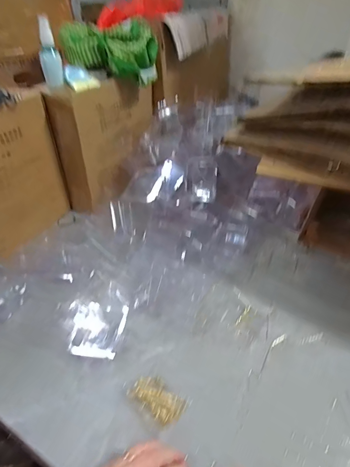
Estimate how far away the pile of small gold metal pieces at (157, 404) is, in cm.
42.4
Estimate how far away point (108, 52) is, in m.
0.69
